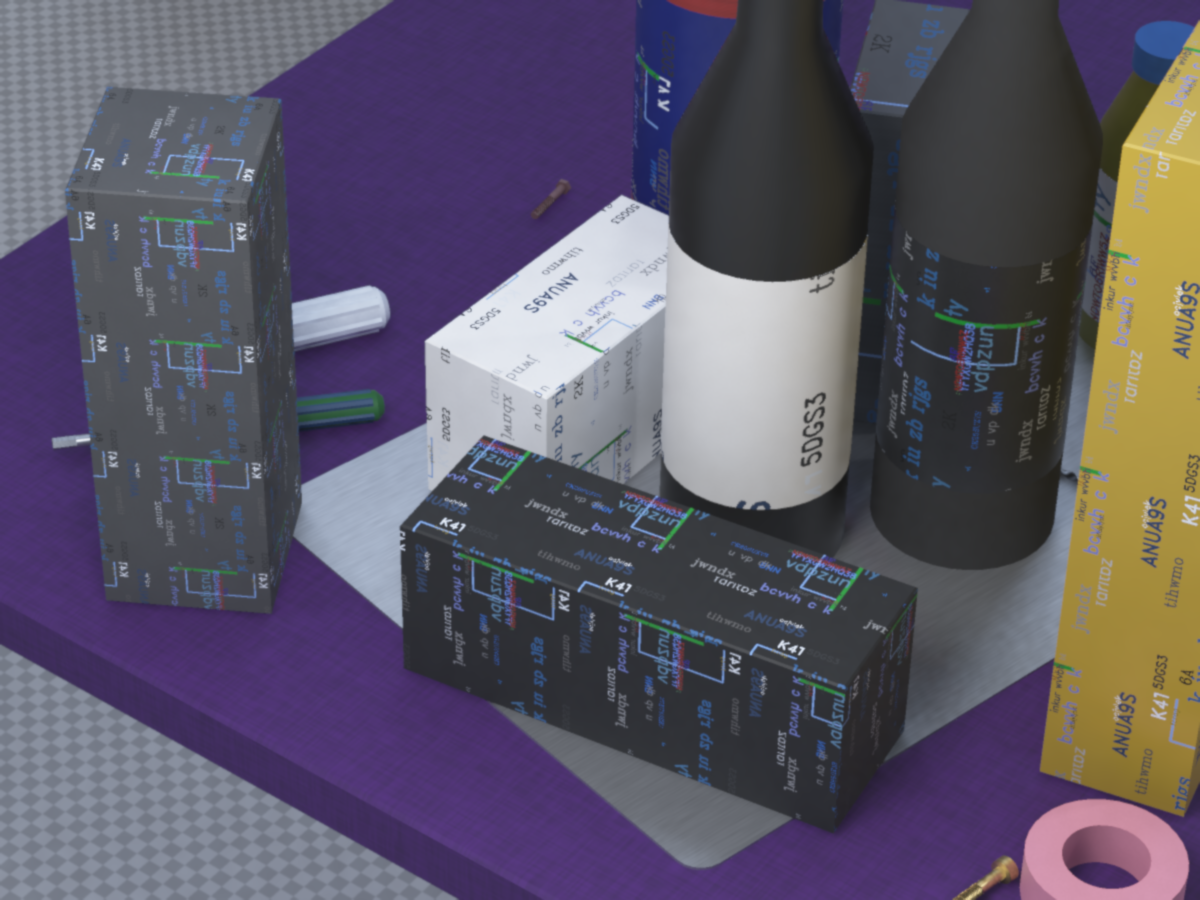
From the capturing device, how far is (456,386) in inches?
53.39

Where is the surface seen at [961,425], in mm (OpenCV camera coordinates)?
(141, -10, 1323)

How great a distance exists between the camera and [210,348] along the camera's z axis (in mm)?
1260

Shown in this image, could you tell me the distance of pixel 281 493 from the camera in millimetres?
1341

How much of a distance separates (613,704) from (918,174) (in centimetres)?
22.9

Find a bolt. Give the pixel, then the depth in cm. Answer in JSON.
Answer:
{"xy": [551, 198], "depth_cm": 156.4}

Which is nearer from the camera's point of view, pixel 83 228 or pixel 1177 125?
pixel 1177 125

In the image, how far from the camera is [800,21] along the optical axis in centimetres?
122.1

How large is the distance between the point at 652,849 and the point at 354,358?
0.32m

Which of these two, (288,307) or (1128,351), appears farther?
(288,307)

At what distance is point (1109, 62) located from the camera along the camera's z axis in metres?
1.67

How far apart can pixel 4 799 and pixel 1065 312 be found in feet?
3.71

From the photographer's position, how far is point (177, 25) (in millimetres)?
2994

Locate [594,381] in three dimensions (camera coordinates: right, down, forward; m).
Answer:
(-0.002, -0.027, 1.351)

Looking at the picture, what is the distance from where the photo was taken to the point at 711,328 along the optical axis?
1.29 m

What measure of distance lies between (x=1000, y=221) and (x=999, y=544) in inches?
6.26

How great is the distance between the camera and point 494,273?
1.52m

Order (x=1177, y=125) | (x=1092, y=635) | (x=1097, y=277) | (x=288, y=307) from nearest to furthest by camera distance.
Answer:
(x=1177, y=125), (x=1092, y=635), (x=288, y=307), (x=1097, y=277)
